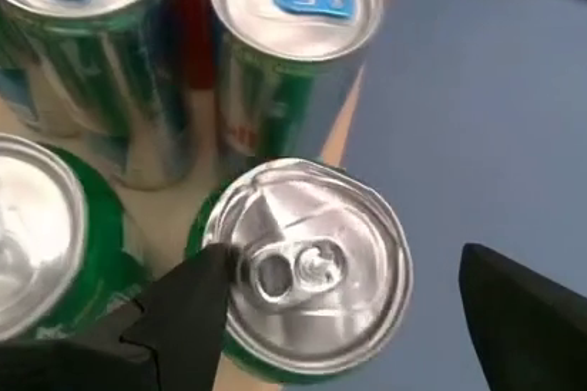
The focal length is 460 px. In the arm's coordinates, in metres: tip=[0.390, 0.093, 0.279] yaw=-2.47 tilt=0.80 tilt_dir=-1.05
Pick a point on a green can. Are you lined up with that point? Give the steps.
Green can: pixel (308, 270)
Where the gripper would land if lowered straight down: (349, 266)
Error right in the picture ≈ -0.010 m
Error up in the picture ≈ -0.002 m
Picture right, in the arm's axes = (cos(yaw), sin(yaw)) = (cos(-2.47), sin(-2.47)) = (-0.783, -0.622)
Picture up, in the arm's axes = (-sin(yaw), cos(yaw)) = (0.622, -0.783)
Move = error right · picture right + error up · picture up = -0.010 · (-0.783, -0.622) + (-0.002) · (0.622, -0.783) = (0.007, 0.008) m
New position = tip + move = (0.390, 0.093) + (0.007, 0.008) = (0.397, 0.101) m
Length of the move = √(0.007² + 0.008²) = 0.011 m
Lined up (within 0.02 m)? 0.011 < 0.02, so yes
